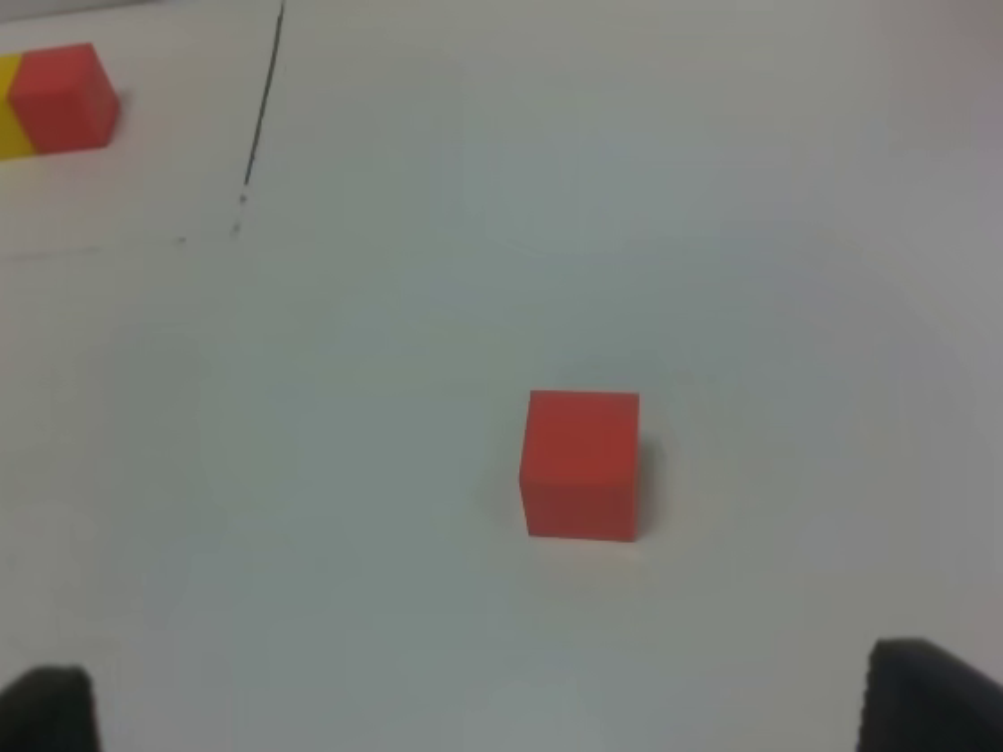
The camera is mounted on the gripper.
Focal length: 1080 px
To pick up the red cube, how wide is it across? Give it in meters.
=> 0.040
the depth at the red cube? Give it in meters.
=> 0.371
